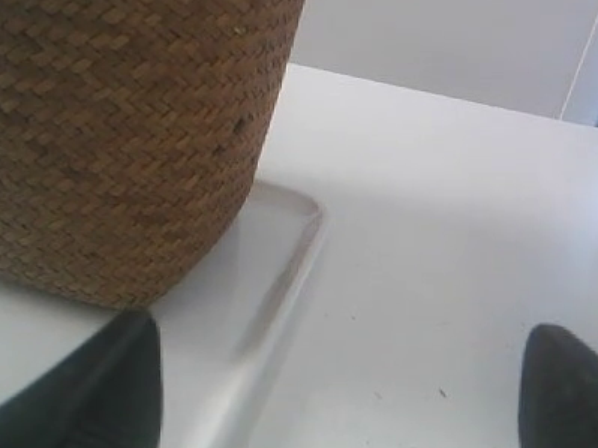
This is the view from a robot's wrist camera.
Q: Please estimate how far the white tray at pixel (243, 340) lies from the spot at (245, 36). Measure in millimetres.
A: Looks like 158 millimeters.
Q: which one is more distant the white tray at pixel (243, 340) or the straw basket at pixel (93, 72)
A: Looks like the white tray.
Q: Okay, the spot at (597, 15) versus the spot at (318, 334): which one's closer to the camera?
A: The spot at (318, 334) is in front.
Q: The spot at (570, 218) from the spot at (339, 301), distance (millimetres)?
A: Best guess: 235 millimeters.
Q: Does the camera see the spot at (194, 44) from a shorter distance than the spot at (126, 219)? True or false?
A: true
